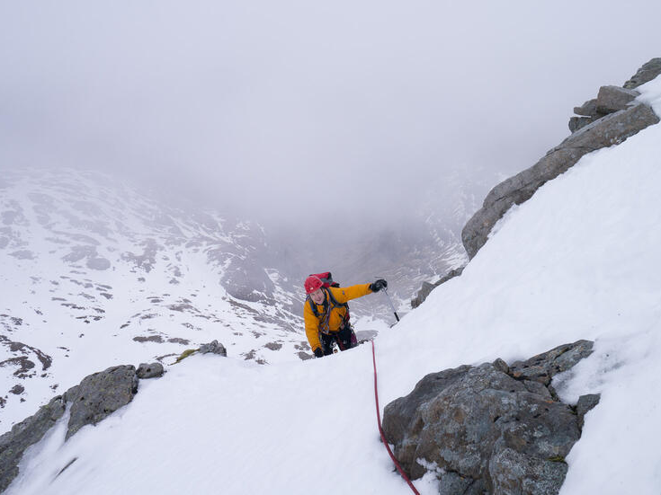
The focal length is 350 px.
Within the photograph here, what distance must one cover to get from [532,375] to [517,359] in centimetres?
65

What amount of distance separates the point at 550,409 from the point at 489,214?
13316 millimetres

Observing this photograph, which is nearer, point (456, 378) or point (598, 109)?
point (456, 378)

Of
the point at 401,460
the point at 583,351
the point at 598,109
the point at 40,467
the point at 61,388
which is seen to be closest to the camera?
the point at 583,351

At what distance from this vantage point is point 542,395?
14.2 ft

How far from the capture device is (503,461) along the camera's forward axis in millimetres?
3816

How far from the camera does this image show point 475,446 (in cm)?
443

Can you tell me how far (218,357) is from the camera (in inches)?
663

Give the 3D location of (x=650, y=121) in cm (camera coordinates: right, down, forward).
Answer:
(1110, -436, 1161)

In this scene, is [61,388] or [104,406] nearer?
[104,406]

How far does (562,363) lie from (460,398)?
144 centimetres

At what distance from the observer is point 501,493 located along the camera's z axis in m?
3.70

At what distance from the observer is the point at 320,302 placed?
41.0 ft

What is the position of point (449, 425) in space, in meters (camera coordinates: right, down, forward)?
(1.67, 2.49, 4.78)

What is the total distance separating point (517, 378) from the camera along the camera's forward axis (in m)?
4.92

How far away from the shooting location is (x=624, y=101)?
1422 centimetres

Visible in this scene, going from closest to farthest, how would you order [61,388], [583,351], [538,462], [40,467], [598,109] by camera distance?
1. [538,462]
2. [583,351]
3. [40,467]
4. [598,109]
5. [61,388]

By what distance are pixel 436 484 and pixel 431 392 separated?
1.41 metres

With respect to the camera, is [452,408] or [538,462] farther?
[452,408]

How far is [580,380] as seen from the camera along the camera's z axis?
4.20m

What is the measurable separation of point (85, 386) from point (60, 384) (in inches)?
2983

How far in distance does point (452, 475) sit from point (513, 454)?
1.04 meters

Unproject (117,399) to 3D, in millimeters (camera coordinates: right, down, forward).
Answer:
(-8384, 5995, 13928)
